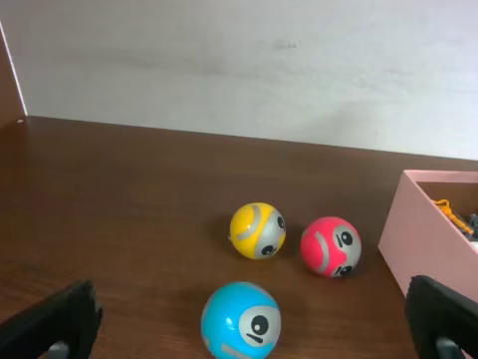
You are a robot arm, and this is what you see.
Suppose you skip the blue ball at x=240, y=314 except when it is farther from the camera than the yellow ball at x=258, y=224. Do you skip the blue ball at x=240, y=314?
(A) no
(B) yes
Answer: B
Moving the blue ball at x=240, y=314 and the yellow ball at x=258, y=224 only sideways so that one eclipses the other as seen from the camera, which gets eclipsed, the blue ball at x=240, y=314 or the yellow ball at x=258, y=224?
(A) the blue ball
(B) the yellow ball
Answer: B
